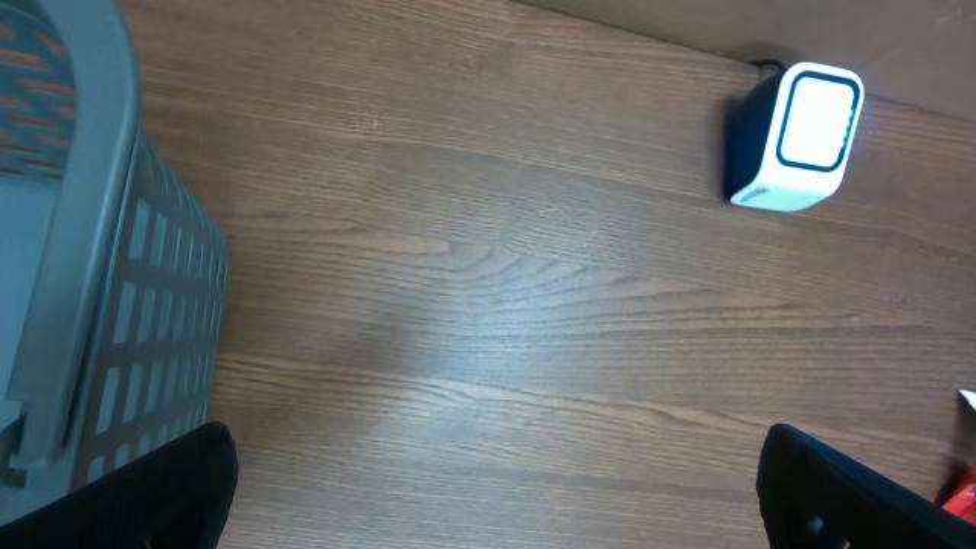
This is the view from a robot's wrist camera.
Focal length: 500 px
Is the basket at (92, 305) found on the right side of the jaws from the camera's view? No
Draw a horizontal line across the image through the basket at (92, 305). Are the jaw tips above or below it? Below.
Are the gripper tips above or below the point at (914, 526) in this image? Above.
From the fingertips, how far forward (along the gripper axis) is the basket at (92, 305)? About 5.4 centimeters.
